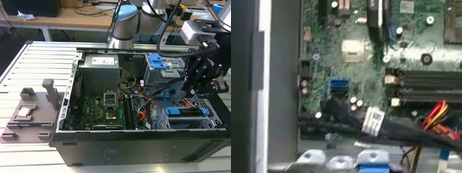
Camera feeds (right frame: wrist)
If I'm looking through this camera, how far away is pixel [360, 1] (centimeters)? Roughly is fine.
Somewhere near 36cm.
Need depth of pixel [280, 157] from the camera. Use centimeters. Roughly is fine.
Roughly 27cm.
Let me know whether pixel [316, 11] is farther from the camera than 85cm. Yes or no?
No
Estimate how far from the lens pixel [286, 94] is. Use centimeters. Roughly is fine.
Around 30cm.
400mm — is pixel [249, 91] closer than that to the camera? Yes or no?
Yes
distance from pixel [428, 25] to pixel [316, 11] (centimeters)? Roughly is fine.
Around 11cm, point to point.
